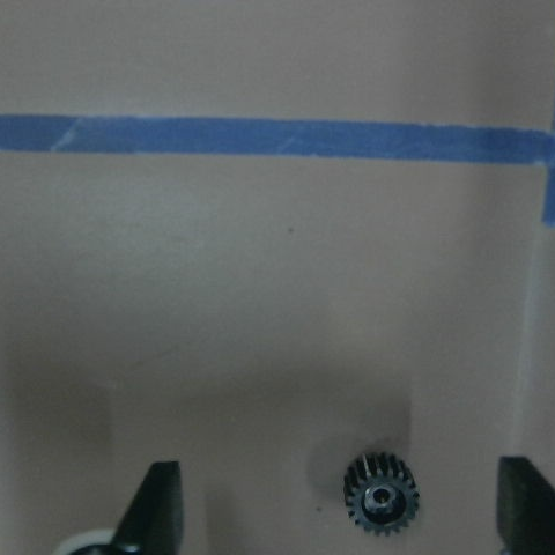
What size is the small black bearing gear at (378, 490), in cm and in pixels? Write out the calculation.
Real size ≈ 2.3 cm
Endpoints: (367, 455), (392, 530)
Size in pixels = √((392 − 367)² + (530 − 455)²) = 79 px
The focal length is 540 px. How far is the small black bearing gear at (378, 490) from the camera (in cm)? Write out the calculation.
Distance = focal length × real size ÷ size in pixels = 540 × 2.3 ÷ 79 = 15.7 cm
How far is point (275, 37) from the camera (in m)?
0.146
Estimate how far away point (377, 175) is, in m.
0.152
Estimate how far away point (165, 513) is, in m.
0.134
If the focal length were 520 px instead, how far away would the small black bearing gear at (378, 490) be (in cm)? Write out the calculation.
Distance = focal length × real size ÷ size in pixels = 520 × 2.3 ÷ 79 = 15.1 cm
